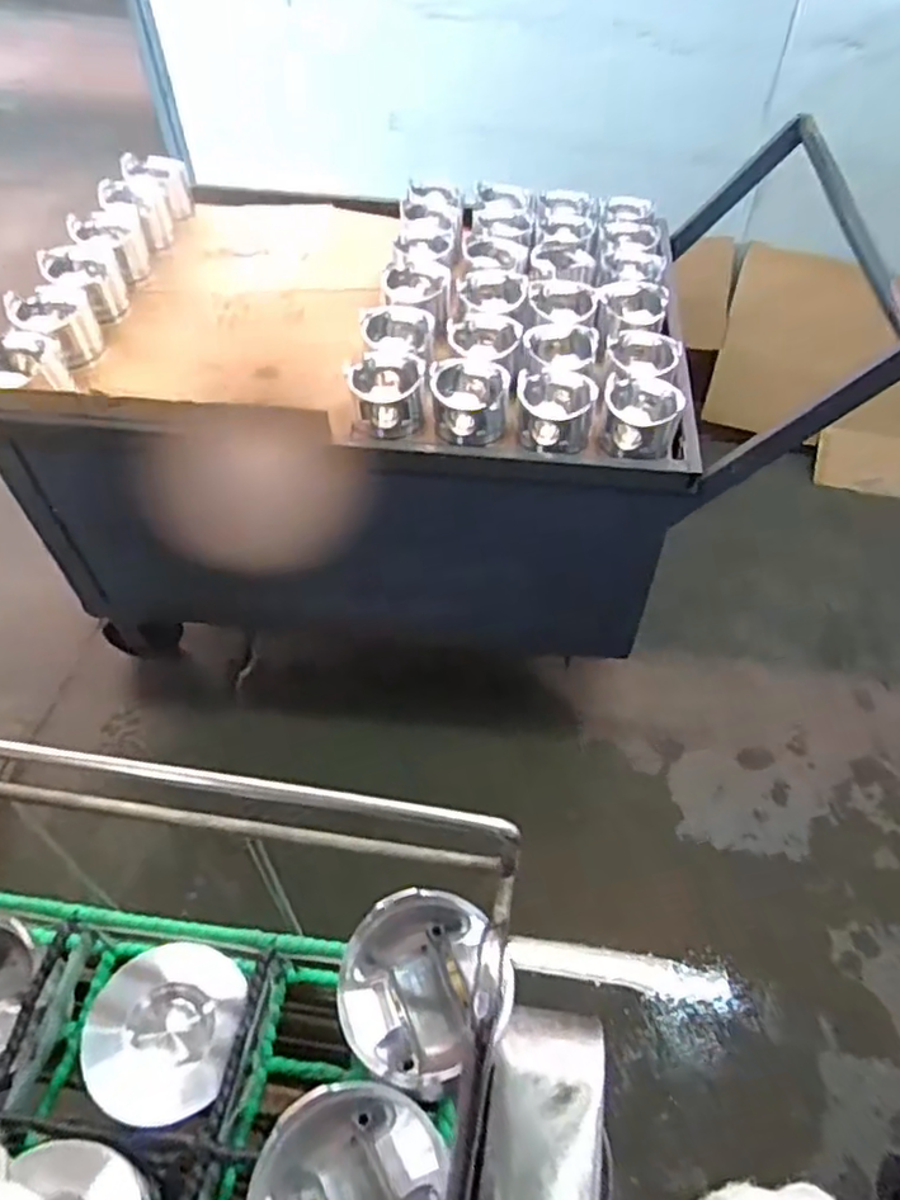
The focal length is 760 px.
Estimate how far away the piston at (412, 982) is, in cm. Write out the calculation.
Opposite edges: (422, 887), (393, 1086)
Physical span ≈ 13.8 cm
Span in the image = √((422 − 393)² + (1086 − 887)²) = 201 px
Distance from the camera = focal length × physical span / span in the image = 760 × 13.8 / 201 = 52.2 cm
